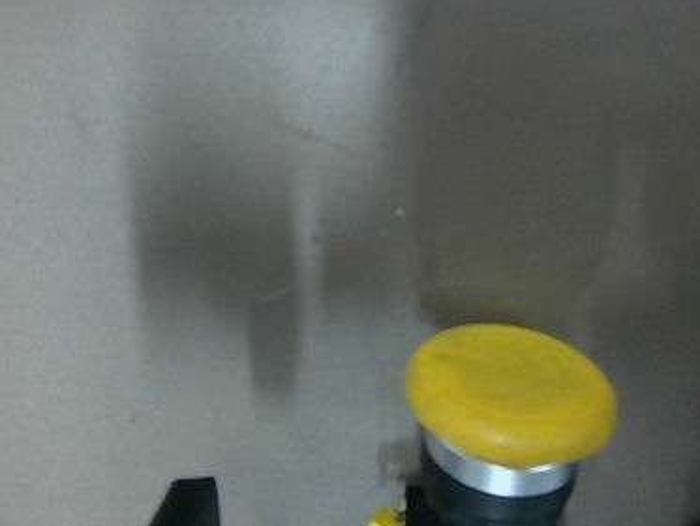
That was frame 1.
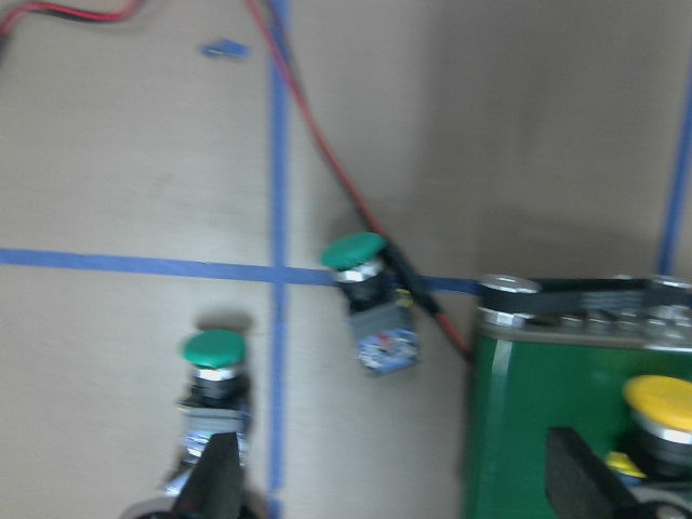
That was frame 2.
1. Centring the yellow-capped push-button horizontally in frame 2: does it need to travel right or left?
left
